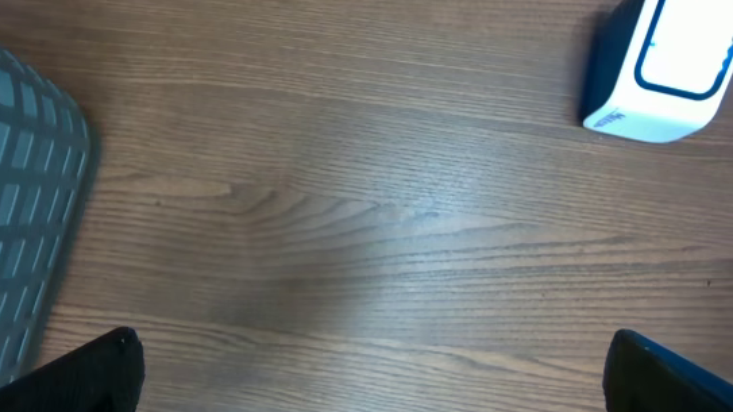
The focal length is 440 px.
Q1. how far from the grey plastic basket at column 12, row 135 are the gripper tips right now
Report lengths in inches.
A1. Approx. 11.1 in.

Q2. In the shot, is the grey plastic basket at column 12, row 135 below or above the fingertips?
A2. Above.

